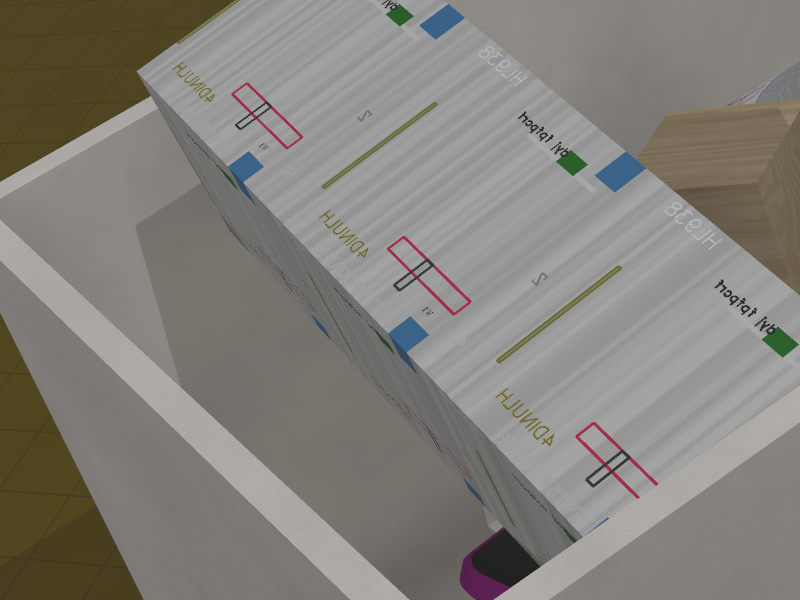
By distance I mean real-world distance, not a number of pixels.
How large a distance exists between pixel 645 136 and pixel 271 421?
165mm

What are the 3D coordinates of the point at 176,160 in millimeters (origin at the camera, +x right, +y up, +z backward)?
(-67, 42, -618)

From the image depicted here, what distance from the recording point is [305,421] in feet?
2.246

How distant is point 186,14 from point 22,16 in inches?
4.63

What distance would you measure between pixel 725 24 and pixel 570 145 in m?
0.241

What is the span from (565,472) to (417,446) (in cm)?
27.7

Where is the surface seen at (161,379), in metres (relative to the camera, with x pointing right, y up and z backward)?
(-0.058, -0.019, -0.500)

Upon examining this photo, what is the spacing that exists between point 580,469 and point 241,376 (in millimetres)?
241

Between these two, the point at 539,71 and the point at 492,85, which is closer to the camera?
the point at 492,85

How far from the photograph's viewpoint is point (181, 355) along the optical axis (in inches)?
25.48

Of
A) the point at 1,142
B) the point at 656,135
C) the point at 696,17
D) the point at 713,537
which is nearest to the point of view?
the point at 713,537

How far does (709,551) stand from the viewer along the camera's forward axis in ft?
1.397

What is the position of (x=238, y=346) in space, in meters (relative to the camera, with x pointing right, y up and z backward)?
(-0.052, -0.015, -0.658)

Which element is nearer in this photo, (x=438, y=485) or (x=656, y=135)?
(x=656, y=135)

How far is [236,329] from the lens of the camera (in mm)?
655

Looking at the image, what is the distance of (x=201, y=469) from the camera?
481 mm

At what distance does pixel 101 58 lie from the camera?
3.731ft

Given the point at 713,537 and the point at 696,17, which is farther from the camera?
the point at 696,17

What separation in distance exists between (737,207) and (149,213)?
0.595ft

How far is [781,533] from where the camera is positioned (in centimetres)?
43.6

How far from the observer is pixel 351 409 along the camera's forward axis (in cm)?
69.3

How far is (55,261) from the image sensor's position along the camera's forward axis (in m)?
0.609

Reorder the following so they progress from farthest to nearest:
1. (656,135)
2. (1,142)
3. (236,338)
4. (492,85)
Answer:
1. (1,142)
2. (236,338)
3. (656,135)
4. (492,85)
